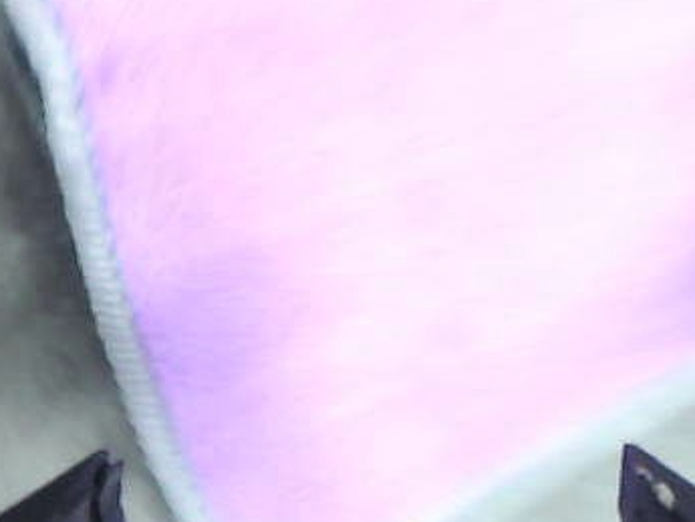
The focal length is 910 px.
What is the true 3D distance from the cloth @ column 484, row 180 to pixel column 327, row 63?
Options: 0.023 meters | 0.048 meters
0.048 meters
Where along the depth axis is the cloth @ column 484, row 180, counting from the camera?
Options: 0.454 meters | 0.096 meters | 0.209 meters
0.209 meters
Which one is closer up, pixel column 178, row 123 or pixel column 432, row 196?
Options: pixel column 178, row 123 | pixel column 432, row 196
pixel column 178, row 123
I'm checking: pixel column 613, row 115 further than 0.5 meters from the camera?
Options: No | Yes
No
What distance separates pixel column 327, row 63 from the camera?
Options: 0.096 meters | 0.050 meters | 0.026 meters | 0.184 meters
0.184 meters
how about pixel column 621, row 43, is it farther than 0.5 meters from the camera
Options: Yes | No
No
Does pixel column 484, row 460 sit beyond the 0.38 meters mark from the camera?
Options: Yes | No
No
